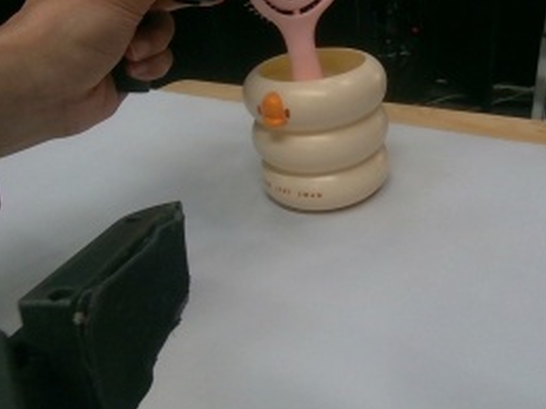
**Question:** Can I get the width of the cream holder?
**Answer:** about 9.6 centimetres

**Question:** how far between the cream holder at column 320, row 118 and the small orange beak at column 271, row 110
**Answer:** about 3.1 centimetres

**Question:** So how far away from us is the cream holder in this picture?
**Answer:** about 29.6 centimetres

